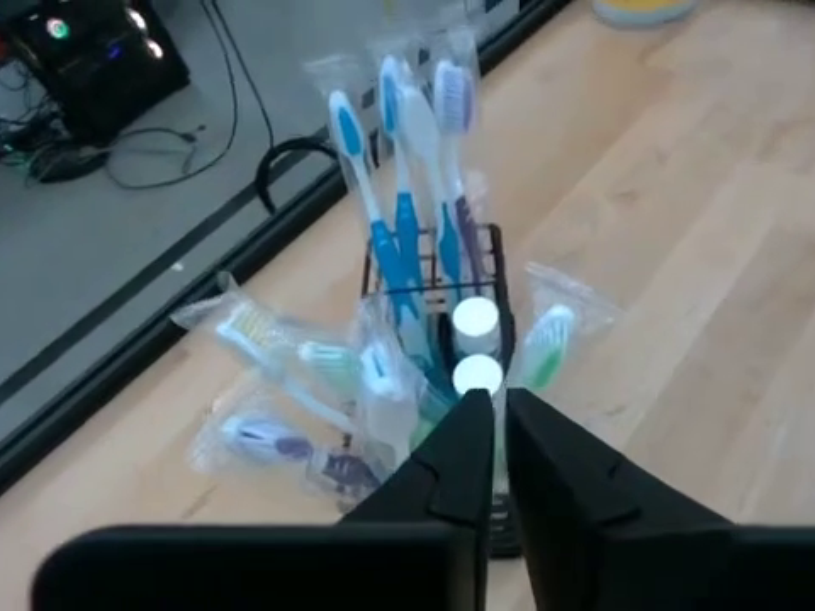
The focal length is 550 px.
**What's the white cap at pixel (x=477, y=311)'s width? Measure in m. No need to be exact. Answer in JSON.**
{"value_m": 0.02}

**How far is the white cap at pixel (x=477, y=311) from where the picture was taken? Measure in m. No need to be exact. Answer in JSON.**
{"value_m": 0.26}

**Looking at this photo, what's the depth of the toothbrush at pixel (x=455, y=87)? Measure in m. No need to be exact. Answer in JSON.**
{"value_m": 0.23}

